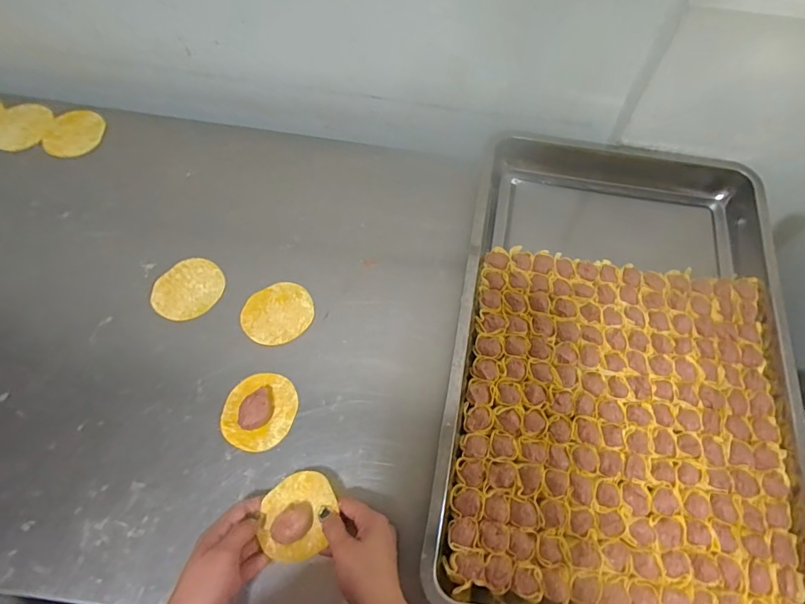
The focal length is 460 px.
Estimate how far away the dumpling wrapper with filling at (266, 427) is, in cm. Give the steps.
Edges: (258, 373), (258, 453)
Real size ≈ 8.9 cm
Apparent size = 453 - 373 = 80 px
Distance = focal length · real size / apparent size = 460 · 8.9 / 80 = 51.2 cm
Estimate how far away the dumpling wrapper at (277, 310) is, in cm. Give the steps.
Edges: (240, 313), (315, 313)
Real size ≈ 9.4 cm
Apparent size = 315 - 240 = 75 px
Distance = focal length · real size / apparent size = 460 · 9.4 / 75 = 57.7 cm
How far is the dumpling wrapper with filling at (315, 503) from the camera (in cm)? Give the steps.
Edges: (298, 470), (298, 563)
Real size ≈ 9.1 cm
Apparent size = 563 - 470 = 93 px
Distance = focal length · real size / apparent size = 460 · 9.1 / 93 = 45.0 cm
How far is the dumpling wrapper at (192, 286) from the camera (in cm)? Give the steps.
Edges: (151, 290), (224, 289)
Real size ≈ 9.3 cm
Apparent size = √((224 - 151)² + (290 - 289)²) = 73 px
Distance = focal length · real size / apparent size = 460 · 9.3 / 73 = 58.6 cm
